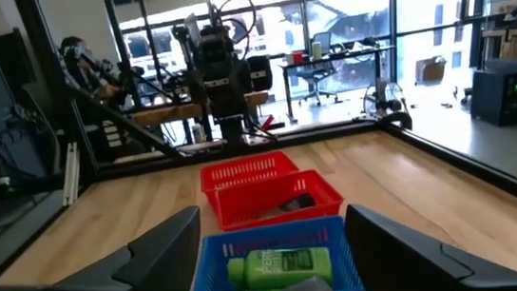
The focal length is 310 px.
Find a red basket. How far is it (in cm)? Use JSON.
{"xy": [248, 200], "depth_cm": 45.6}
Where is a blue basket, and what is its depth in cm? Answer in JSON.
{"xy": [318, 232], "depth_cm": 34.1}
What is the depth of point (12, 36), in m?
3.267
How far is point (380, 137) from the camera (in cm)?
72.9
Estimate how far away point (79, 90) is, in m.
0.687
